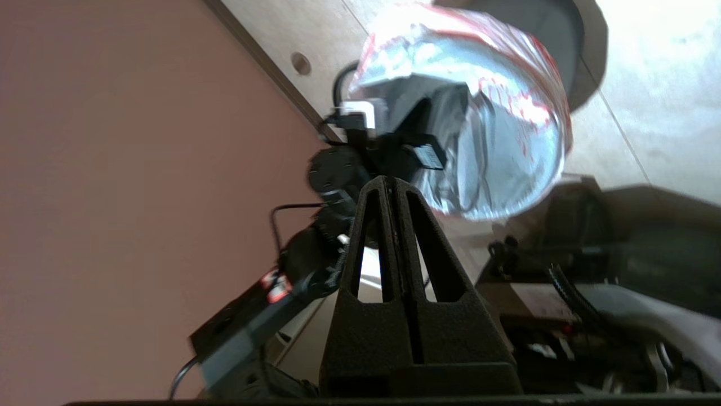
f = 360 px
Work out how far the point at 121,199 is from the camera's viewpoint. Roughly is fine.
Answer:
28 in.
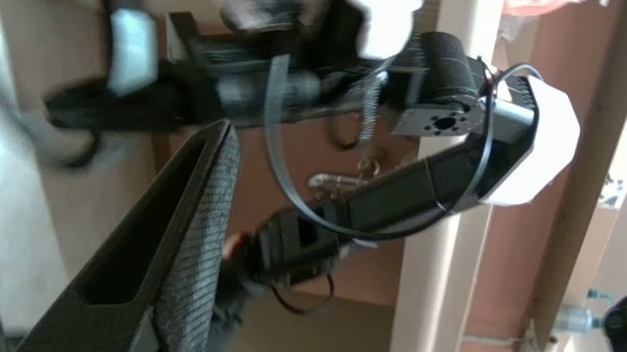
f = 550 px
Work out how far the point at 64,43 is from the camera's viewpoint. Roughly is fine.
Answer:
43 in.
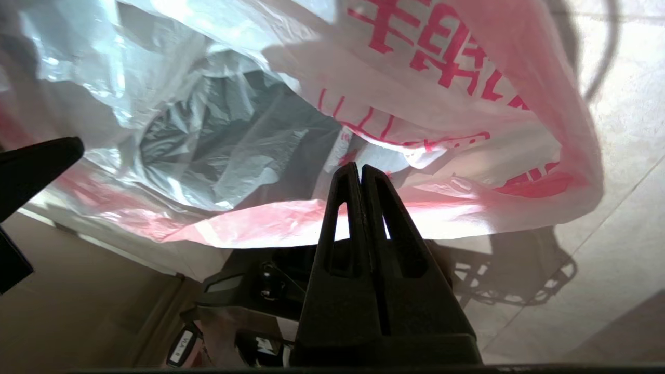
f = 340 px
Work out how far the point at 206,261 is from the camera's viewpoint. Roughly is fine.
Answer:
35 in.
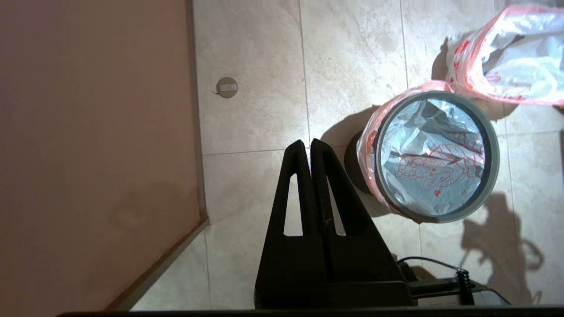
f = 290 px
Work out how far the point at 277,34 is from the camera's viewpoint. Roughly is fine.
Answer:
32 in.
